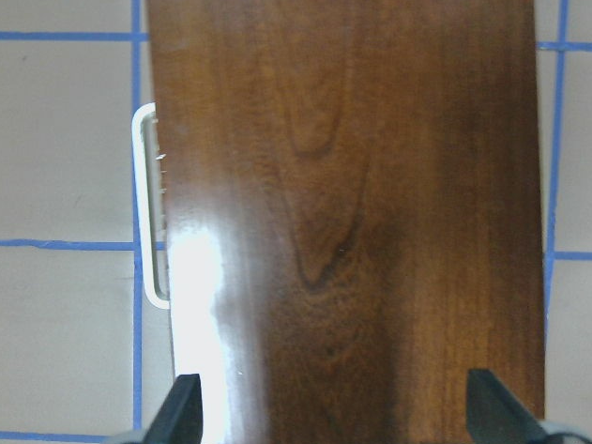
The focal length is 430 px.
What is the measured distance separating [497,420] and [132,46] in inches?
20.55

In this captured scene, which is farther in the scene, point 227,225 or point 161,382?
point 161,382

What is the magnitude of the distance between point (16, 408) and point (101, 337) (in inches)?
5.47

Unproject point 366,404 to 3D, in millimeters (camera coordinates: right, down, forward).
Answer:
(50, 131, 311)

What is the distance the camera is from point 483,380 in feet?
0.437

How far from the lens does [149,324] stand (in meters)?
0.518

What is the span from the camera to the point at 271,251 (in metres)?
0.302

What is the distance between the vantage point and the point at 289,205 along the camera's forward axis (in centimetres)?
30.1

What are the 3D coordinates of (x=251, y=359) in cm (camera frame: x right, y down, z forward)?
(-3.1, 9.7, 30.6)

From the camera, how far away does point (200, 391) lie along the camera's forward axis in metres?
0.145

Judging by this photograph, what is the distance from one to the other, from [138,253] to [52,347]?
0.155 meters

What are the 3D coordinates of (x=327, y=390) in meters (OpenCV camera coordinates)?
(0.023, 0.120, 0.310)

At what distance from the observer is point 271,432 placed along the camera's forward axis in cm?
31.0

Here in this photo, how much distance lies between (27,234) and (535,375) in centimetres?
53.9

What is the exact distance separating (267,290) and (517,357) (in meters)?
0.185

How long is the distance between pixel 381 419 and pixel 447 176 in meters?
0.179

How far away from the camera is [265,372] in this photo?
307mm

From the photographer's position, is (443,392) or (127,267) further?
(127,267)

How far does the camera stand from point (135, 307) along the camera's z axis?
0.517 m

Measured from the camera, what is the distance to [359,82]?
29.8cm
